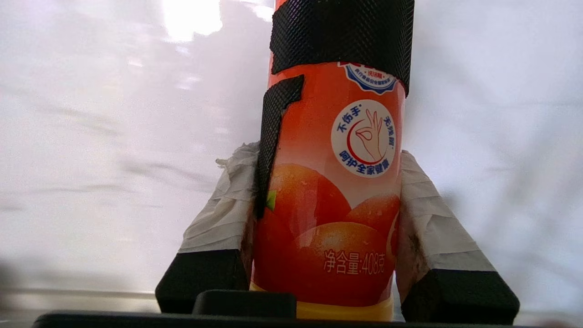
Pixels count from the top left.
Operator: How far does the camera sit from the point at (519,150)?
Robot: Roughly 389 millimeters.
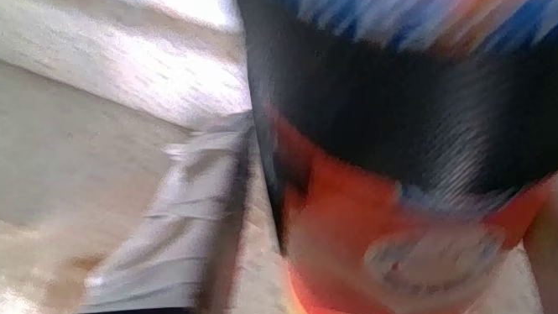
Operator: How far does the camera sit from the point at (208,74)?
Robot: Roughly 181 millimeters.
